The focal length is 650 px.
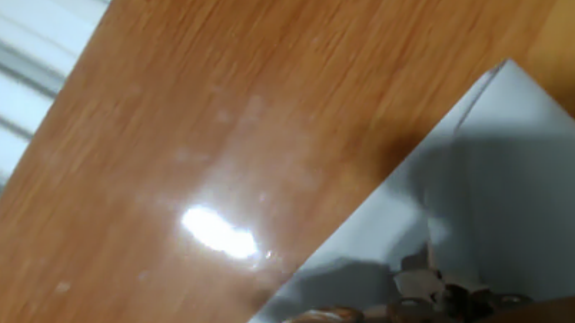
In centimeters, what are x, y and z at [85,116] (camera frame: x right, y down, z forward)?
(-8.2, -1.8, 26.9)

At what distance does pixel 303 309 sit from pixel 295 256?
0.070ft

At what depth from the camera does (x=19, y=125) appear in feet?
0.89

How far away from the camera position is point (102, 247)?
0.27 meters

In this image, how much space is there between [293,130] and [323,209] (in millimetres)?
35

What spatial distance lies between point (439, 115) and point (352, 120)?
36 millimetres

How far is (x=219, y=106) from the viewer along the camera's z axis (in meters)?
0.27

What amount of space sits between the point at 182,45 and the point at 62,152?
6.5 centimetres

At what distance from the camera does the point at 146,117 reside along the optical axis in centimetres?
26.8

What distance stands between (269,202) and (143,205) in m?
0.05

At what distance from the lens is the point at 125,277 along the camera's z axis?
0.27 metres

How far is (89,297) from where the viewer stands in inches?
10.46

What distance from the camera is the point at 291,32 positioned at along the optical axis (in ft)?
0.88

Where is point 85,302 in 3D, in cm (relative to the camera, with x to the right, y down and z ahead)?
(-8.0, 5.6, 26.6)

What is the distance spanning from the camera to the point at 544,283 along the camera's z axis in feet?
0.85

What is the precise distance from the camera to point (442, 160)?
0.26 metres

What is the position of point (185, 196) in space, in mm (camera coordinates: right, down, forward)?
(-41, 14, 266)

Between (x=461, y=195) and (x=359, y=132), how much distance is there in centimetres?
4.9
